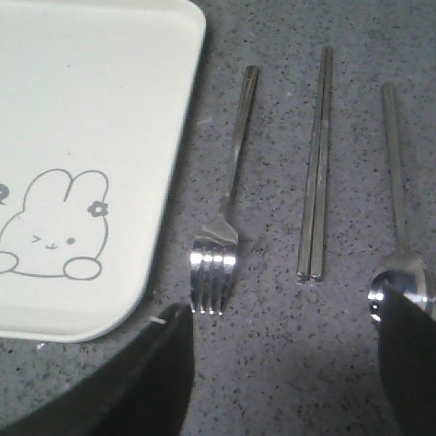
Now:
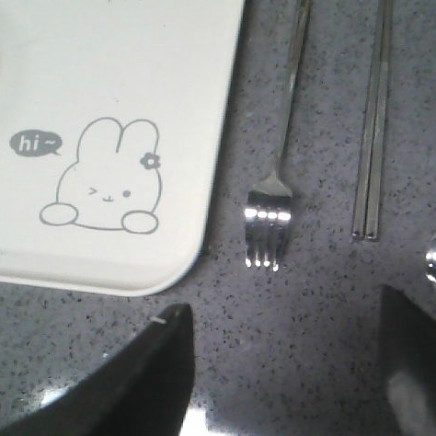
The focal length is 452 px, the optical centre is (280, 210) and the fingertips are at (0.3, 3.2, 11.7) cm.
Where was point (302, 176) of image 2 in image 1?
[249, 221]
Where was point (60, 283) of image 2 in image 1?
out of view
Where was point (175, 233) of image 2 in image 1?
[118, 278]
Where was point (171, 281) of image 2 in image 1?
[112, 326]
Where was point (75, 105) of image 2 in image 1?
[27, 158]
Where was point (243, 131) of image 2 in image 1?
[192, 180]
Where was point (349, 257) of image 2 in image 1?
[295, 297]
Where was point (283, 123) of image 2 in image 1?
[231, 173]
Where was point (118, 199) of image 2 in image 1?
[61, 246]
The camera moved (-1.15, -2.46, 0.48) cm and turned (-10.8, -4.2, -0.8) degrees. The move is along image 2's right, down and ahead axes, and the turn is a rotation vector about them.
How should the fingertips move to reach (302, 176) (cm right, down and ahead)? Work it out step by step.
Same point in image 1: (249, 221)
Lens distortion: small
Corrected for the turn = (249, 221) rotated by (10.8, 4.2, 0.8) degrees = (283, 135)
Shift in y = 135 − 176 = -41 px
Pixels from centre = 135 − 210 = -75 px
Depth = (focal length × move down − pixels from centre × move ahead) ÷ shift = (452 × (-2.46) − (-75) × 0.48) ÷ (-41) = (-1111.92 − (-36)) ÷ (-41) = -1075.92 ÷ (-41) = 26.2 cm
Right of the camera = (x − centre x) × depth ÷ focal length = (302 − 280) × 26.2 ÷ 452 = 1.3 cm
Down from the camera = (y − centre y) × depth ÷ focal length = (176 − 210) × 26.2 ÷ 452 = -2.0 cm
Offset = (right, down, depth) − fingertips = (1.3, -2.0, 26.2) − (0.3, 3.2, 11.7) = (1.0, -5.2, 14.5) cm
Between the fingers? no
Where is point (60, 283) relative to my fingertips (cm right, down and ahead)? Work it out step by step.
Same point in image 1: out of view, so can't triangulate
Estimated depth ≈ 23.4 cm
Right of the camera = (x − centre x) × depth ÷ focal length = (60 − 280) × 23.4 ÷ 452 = -11.4 cm
Down from the camera = (y − centre y) × depth ÷ focal length = (283 − 210) × 23.4 ÷ 452 = 3.8 cm
Offset = (right, down, depth) − fingertips = (-11.4, 3.8, 23.4) − (0.3, 3.2, 11.7) = (-11.7, 0.6, 11.7) cm
Between the fingers? no
